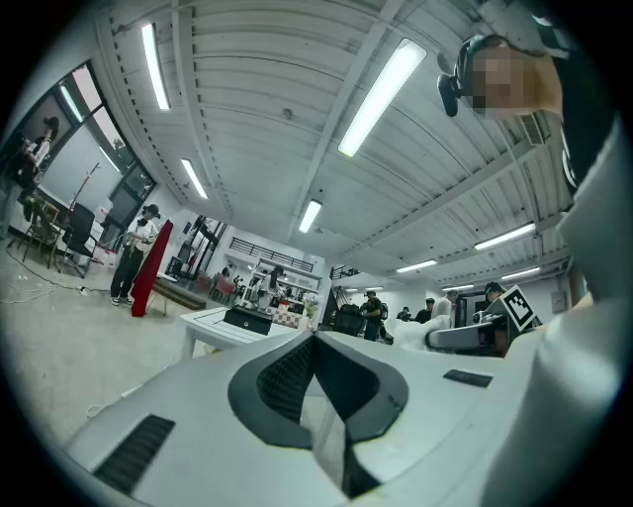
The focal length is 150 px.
The point at (258, 291) vs the point at (397, 151): how much deeper into the scene is the first?

about 0.94 metres

what depth is the point at (215, 262) at

about 5.47 metres

depth of the point at (393, 297)

about 5.32 metres

